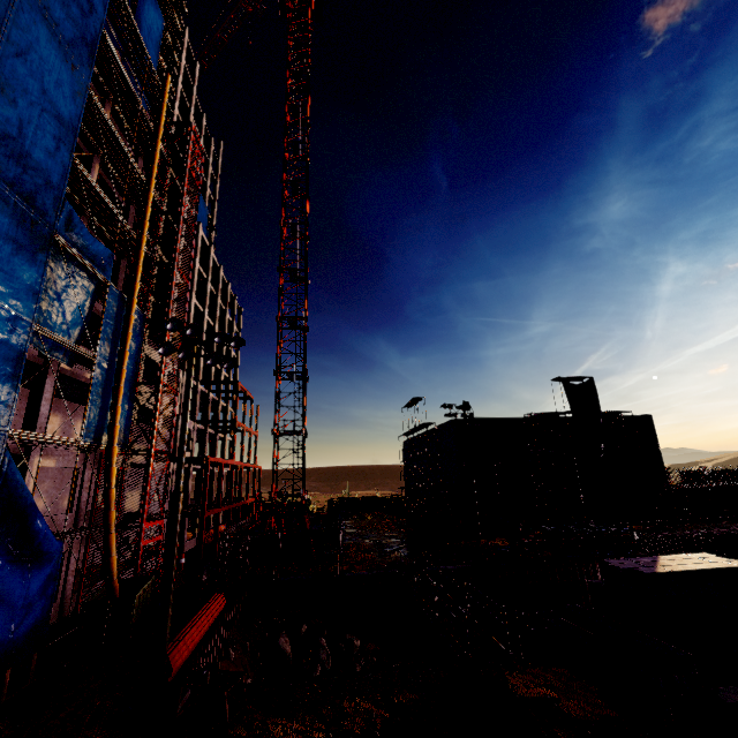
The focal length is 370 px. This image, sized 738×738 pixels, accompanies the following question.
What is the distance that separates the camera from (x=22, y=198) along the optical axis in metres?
13.4

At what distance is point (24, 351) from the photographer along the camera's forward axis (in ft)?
44.1

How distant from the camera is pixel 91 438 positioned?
1730cm

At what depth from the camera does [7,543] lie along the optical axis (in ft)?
41.7

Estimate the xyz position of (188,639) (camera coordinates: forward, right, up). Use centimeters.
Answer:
(1355, -663, -993)

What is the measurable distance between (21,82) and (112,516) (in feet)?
57.9

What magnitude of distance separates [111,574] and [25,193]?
1596cm

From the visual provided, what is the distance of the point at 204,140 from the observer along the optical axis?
55625mm

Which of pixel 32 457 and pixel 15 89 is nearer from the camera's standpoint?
pixel 15 89

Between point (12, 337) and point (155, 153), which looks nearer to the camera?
point (12, 337)

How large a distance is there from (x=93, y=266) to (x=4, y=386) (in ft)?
24.1

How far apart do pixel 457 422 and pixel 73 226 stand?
3527 centimetres

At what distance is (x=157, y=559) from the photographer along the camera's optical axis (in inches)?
854

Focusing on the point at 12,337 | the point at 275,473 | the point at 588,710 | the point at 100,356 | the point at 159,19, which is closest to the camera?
the point at 588,710

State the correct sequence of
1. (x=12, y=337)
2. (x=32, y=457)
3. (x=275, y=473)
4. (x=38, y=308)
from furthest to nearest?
1. (x=275, y=473)
2. (x=32, y=457)
3. (x=38, y=308)
4. (x=12, y=337)

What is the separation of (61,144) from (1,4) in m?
4.18

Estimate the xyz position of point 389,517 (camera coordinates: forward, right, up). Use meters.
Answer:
(53.72, 2.94, -21.57)

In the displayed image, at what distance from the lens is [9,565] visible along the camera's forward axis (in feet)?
41.4

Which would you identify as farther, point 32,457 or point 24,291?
point 32,457

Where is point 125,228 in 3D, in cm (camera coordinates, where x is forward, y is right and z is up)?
(2030, -1341, 771)

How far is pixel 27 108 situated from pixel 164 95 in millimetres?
13617

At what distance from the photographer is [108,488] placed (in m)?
17.5

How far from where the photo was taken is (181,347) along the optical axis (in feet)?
41.0
